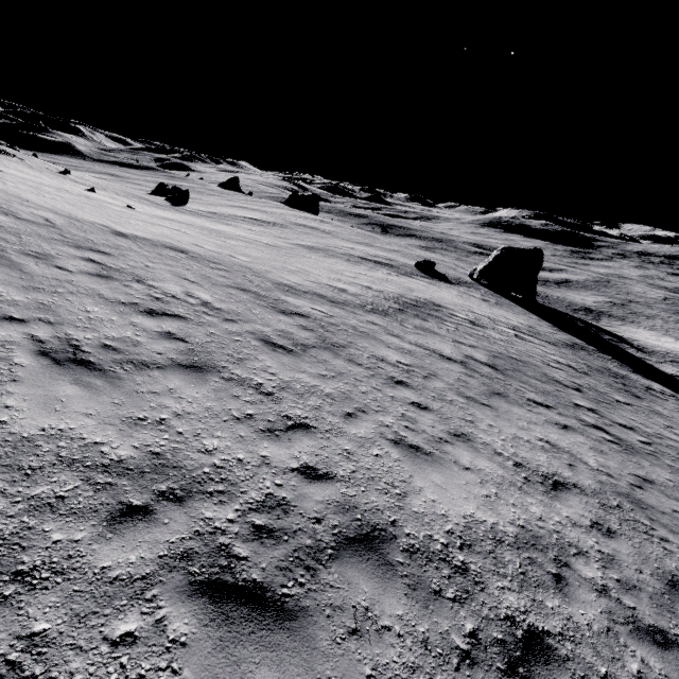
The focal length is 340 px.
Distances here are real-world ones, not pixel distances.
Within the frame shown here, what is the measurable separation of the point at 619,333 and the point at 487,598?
47126 mm

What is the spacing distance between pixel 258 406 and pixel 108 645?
11.9 feet

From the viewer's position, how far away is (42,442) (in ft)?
12.5

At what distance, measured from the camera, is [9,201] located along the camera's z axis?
1111 cm

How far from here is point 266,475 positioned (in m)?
4.76

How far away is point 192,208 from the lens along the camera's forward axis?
43.7m

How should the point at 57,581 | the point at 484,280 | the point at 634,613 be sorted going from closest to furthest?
the point at 57,581
the point at 634,613
the point at 484,280

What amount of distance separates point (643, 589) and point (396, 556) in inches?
179

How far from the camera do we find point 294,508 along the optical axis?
447cm

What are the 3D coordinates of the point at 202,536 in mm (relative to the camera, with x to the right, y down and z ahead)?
(-1487, 2130, 3674)

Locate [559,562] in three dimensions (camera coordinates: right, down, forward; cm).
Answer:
(350, 355, 540)

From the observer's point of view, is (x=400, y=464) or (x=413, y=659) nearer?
(x=413, y=659)

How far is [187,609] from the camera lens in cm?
306

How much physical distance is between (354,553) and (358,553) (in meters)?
0.04

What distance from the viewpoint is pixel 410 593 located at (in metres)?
4.06

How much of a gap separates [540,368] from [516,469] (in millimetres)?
10435

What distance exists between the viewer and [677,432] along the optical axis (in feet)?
48.0

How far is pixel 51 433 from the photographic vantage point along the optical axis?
13.0 feet

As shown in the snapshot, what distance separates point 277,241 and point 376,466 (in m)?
29.6

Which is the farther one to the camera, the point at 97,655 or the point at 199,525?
the point at 199,525

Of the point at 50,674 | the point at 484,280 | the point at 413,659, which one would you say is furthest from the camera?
the point at 484,280

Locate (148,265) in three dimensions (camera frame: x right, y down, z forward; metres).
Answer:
(-5.79, -2.23, 10.27)
